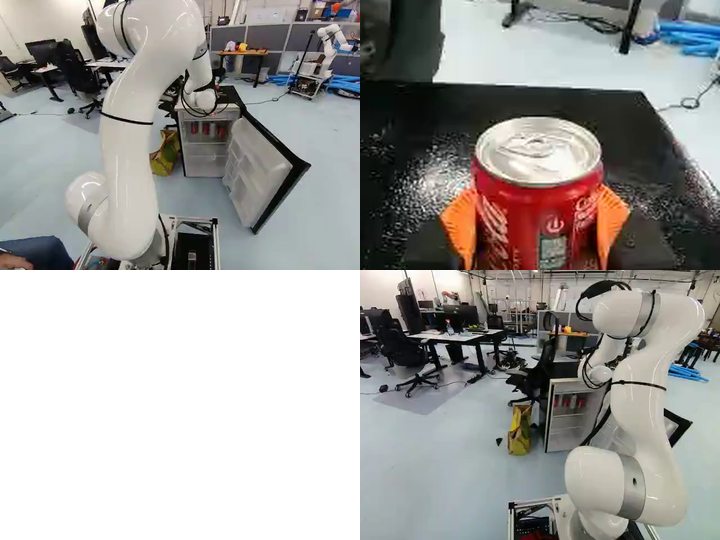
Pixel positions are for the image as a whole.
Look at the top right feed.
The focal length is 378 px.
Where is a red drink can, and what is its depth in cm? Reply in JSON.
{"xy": [537, 215], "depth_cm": 14.6}
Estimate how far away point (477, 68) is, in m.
2.255
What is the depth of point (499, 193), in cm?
14.5
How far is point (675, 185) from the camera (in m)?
0.325
